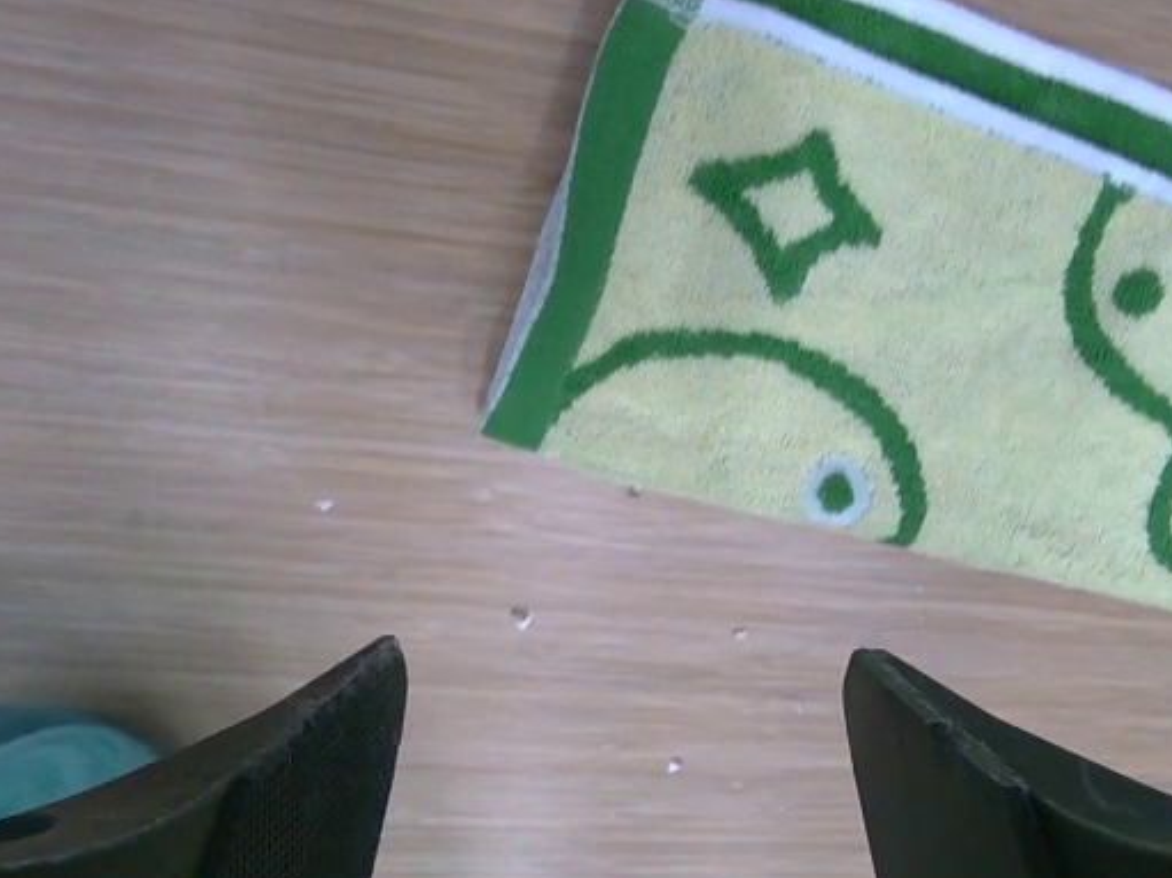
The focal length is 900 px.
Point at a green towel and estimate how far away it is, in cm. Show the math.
Position in the image: (897, 273)
Opposite edges: (930, 554), (1051, 45)
Size in pixels = sqrt((1051 - 930)^2 + (554 - 45)^2) = 523 px
Real size ≈ 13.1 cm
Distance from the camera = focal length * real size / size in pixels = 900 * 13.1 / 523 = 22.5 cm
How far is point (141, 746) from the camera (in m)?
0.25
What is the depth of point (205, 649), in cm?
25.0
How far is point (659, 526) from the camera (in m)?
0.25
